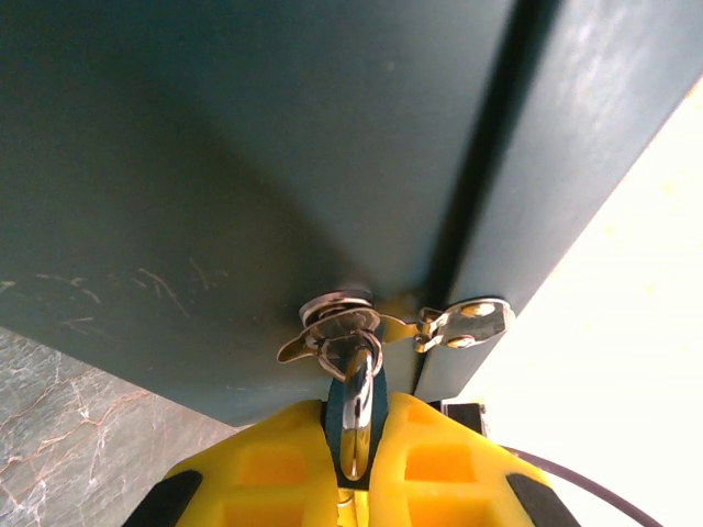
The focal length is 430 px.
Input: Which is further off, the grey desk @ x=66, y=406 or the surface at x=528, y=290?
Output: the grey desk @ x=66, y=406
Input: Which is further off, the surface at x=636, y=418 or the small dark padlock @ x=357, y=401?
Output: the surface at x=636, y=418
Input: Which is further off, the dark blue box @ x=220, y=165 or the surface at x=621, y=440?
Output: the surface at x=621, y=440
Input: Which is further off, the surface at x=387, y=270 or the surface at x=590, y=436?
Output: the surface at x=590, y=436
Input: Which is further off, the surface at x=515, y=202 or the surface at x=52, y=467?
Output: the surface at x=52, y=467
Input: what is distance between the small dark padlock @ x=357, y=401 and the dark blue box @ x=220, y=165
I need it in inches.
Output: ~1.5 in
